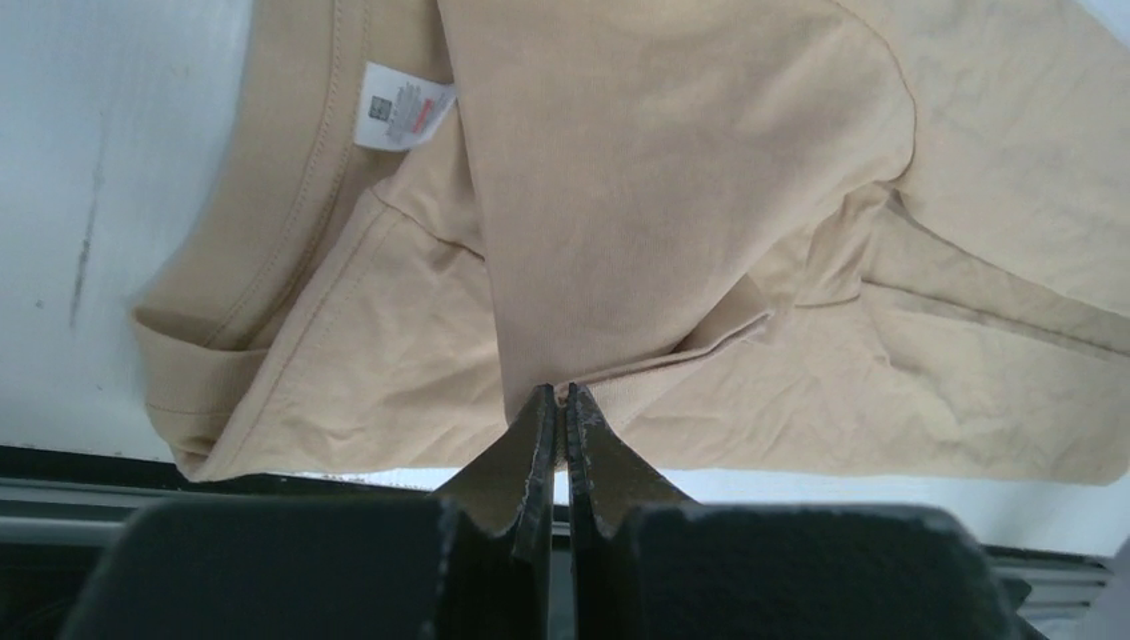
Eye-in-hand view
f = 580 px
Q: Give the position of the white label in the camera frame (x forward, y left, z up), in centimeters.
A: (17.5, 4.8, 6.7)
